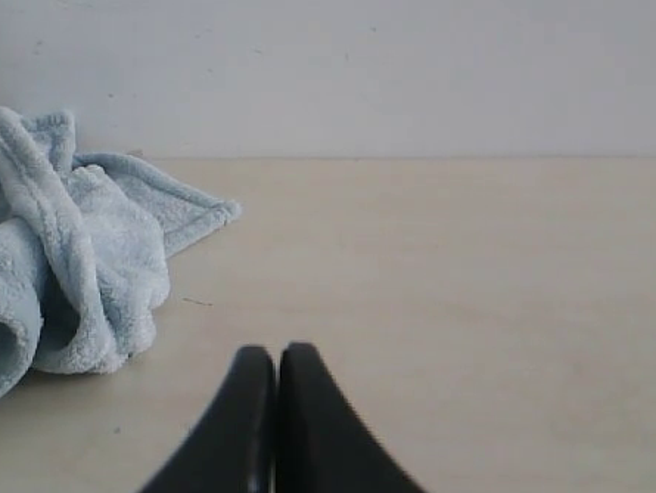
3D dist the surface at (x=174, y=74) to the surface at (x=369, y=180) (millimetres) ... 201
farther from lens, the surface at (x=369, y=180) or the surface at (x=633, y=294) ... surface at (x=369, y=180)
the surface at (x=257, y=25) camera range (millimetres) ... 618
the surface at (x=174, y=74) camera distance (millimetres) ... 647
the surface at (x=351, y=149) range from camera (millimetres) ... 685
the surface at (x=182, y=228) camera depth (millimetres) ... 569
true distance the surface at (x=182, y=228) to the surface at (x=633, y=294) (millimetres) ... 327
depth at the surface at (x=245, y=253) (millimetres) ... 540
